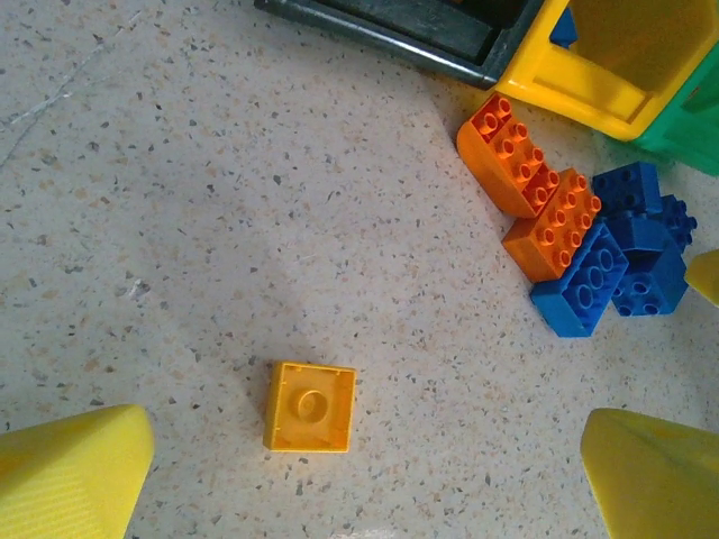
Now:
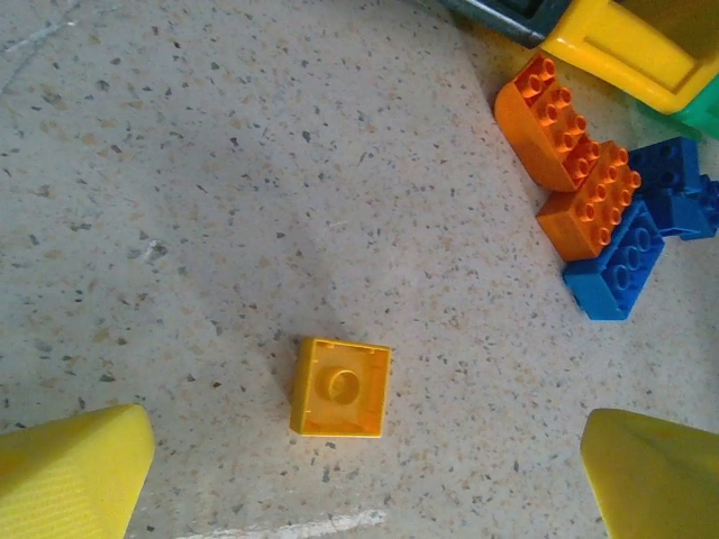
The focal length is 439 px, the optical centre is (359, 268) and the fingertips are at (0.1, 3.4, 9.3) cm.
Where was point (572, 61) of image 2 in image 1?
[525, 99]
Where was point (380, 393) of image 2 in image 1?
[347, 411]
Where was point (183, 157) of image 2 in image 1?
[165, 204]
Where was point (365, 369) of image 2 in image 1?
[332, 389]
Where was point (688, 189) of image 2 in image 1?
[649, 210]
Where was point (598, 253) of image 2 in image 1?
[560, 274]
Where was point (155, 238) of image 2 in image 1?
[139, 277]
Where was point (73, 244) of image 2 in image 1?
[67, 285]
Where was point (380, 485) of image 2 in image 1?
[352, 498]
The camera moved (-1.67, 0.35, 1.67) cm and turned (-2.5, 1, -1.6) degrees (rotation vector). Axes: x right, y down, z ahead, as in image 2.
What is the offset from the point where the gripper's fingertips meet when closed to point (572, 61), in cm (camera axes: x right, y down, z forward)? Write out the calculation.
Match in image 1: (525, 99)
Lens distortion: small
With the camera's turn undone = (525, 99) rotated by (2.5, -1, 1.6) degrees = (524, 83)
Shift in x = 524 − 572 = -48 px
Pixels from centre = 524 − 359 = 165 px
Depth = (focal length × move right − pixels from centre × move ahead) / shift = (439 × (-1.67) − 165 × 1.67) / (-48) = (-733.13 − 275.55) / (-48) = -1008.68 / (-48) = 21.0 cm
Right of the camera ≈ 10.3 cm
Down from the camera ≈ -10.1 cm
Offset = (right, down, depth) − fingertips = (10.3, -10.1, 21.0) − (0.1, 3.4, 9.3) = (10.2, -13.5, 11.7) cm
Between the fingers? no
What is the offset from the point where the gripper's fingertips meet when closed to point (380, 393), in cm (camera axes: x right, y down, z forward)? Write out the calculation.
Match in image 1: (347, 411)
Lens distortion: small
With the camera's turn undone = (347, 411) rotated by (2.5, -1, 1.6) degrees = (336, 390)
Shift in x = 336 − 380 = -44 px
Pixels from centre = 336 − 359 = -23 px
Depth = (focal length × move right − pixels from centre × move ahead) / shift = (439 × (-1.67) − (-23) × 1.67) / (-44) = (-733.13 − (-38.41)) / (-44) = -694.72 / (-44) = 15.8 cm
Right of the camera = (x − centre x) × depth / focal length = (380 − 359) × 15.8 / 439 = 0.8 cm
Down from the camera = (y − centre y) × depth / focal length = (393 − 268) × 15.8 / 439 = 4.5 cm
Offset = (right, down, depth) − fingertips = (0.8, 4.5, 15.8) − (0.1, 3.4, 9.3) = (0.7, 1.1, 6.5) cm
Between the fingers? no
